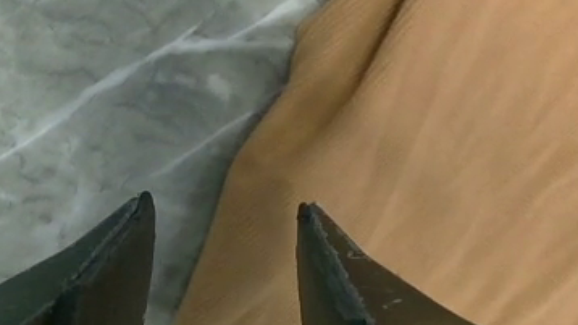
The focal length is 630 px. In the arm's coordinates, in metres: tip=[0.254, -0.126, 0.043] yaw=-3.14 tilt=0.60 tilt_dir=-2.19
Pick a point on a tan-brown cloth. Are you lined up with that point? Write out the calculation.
Tan-brown cloth: at (522, 107)
Going straight down, the gripper lands at: (185, 159)
Gap right in the image ~ 0.115 m
Gap up in the image ~ 0.003 m
Image right, in the arm's axes = (cos(yaw), sin(yaw)) = (cos(-3.14), sin(-3.14)) = (-1.000, -0.002)
Image up, in the arm's axes = (-sin(yaw), cos(yaw)) = (0.002, -1.000)
Move = gap right * image right + gap up * image up = 0.115 * (-1.000, -0.002) + 0.003 * (0.002, -1.000) = (-0.115, -0.003) m
Goal = tip + move = (0.254, -0.126) + (-0.115, -0.003) = (0.139, -0.129) m
Distance to move = sqrt((-0.115)**2 + (-0.003)**2) = 0.115 m
Lined up (within 0.02 m)? 0.115 >= 0.02, so no
